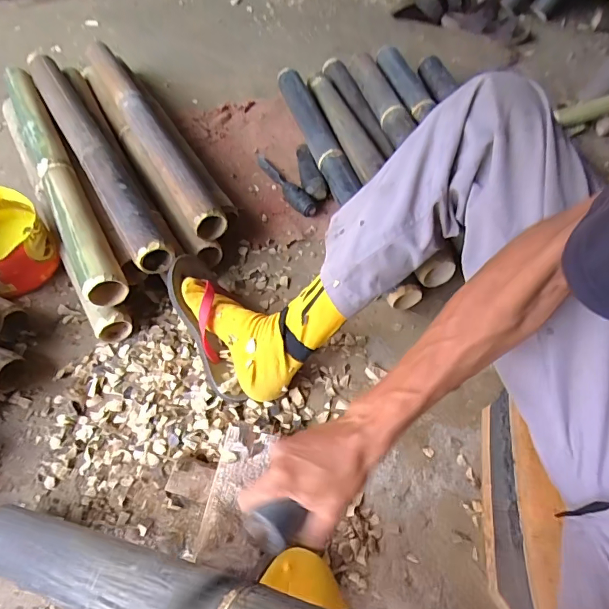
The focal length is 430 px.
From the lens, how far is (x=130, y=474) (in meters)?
0.54

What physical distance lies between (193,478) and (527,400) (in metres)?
0.38

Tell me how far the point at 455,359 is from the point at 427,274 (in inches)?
12.09

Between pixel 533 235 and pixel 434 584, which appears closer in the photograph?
pixel 533 235

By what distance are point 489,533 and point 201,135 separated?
3.005 ft

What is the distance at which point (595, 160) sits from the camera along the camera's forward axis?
90.8 cm

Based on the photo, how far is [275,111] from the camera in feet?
3.36

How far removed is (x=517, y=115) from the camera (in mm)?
407

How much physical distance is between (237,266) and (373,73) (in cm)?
61.3

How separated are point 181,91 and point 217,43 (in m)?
0.33

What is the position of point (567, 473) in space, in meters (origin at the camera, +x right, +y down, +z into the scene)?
(0.233, 0.150, 0.378)

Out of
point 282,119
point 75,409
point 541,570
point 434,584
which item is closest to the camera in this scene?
point 541,570

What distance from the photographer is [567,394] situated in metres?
0.39

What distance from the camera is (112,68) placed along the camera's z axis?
3.042 ft

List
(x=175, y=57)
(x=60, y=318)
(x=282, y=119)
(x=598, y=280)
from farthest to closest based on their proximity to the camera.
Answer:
(x=175, y=57) > (x=282, y=119) > (x=60, y=318) > (x=598, y=280)

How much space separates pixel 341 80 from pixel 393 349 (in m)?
0.73

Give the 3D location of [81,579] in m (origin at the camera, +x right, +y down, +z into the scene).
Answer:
(-0.184, 0.227, 0.353)

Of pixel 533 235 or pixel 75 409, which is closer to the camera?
pixel 533 235

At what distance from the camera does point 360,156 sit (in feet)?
2.64

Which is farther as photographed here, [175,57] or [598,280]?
[175,57]

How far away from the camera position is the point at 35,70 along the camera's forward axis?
2.903 feet

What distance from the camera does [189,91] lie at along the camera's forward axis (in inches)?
43.53

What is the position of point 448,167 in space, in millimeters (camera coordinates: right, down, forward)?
(147, -139, 435)
